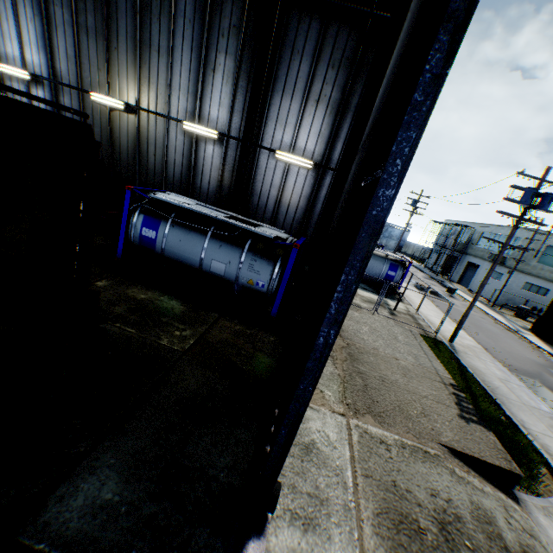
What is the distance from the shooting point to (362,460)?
18.5 ft

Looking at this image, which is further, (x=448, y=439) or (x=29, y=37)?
(x=29, y=37)

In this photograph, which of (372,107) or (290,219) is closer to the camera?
(372,107)

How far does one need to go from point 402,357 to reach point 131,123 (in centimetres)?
1562

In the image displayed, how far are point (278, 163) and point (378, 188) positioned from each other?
10.2m

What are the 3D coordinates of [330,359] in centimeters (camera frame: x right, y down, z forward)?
(177, 273, 904)

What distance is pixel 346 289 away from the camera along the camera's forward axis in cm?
304

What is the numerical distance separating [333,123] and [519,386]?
14732 millimetres

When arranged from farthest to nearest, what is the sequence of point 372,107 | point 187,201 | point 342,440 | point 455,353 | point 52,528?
point 455,353, point 187,201, point 372,107, point 342,440, point 52,528

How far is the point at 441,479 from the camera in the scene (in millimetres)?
5809

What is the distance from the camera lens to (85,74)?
12.3m

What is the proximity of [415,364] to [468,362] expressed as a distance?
18.2ft

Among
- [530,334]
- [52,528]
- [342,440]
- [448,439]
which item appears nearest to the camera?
[52,528]

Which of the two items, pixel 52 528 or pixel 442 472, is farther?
pixel 442 472

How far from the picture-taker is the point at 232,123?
463 inches

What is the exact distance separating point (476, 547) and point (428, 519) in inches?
31.3

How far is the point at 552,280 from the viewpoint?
3303cm

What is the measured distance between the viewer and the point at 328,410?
6.74 metres

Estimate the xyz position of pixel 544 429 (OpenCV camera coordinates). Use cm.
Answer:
(979, 557, 1009)

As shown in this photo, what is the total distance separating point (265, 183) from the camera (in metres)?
12.6

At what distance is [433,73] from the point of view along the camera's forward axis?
2.45 m

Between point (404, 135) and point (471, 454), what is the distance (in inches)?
315

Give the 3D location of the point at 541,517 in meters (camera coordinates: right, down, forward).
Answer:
(6.06, 5.51, 6.33)
